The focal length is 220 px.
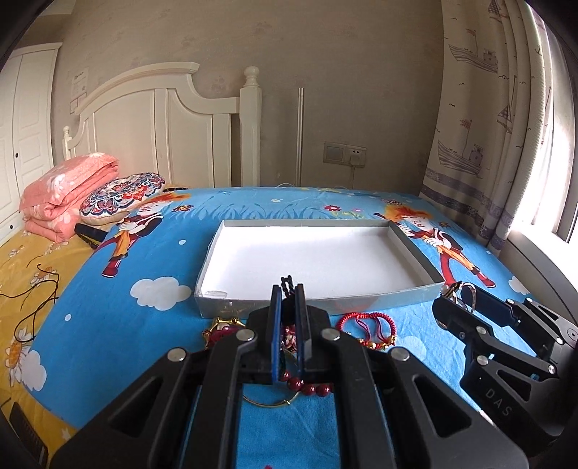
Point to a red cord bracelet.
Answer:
(367, 319)

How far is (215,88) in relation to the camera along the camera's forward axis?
0.764 m

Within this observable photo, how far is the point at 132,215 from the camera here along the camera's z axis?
1.339ft

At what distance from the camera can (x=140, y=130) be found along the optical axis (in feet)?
2.720

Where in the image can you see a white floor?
(319, 259)

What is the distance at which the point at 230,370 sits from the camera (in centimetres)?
5.3

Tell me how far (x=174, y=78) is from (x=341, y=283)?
3.414 feet

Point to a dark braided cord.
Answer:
(285, 280)

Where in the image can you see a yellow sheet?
(25, 274)

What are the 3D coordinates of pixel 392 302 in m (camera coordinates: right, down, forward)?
(0.118, 0.073, 0.226)

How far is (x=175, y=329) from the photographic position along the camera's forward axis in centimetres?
19.5

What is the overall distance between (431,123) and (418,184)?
0.286 m

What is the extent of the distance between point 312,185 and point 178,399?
93.2cm

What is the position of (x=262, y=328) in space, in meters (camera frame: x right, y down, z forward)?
(-0.010, 0.034, 0.078)

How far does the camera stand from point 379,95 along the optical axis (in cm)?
70.2

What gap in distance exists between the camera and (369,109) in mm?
741

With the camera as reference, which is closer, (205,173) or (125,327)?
(125,327)

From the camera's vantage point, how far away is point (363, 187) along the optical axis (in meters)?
0.895

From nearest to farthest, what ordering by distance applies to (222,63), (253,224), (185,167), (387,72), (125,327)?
(125,327)
(253,224)
(387,72)
(222,63)
(185,167)

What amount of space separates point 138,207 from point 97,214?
273mm

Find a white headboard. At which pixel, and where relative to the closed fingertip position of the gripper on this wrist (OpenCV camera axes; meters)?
(162, 126), offset (-0.578, -0.547, 0.686)

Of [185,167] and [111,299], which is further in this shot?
[185,167]

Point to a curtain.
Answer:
(480, 108)
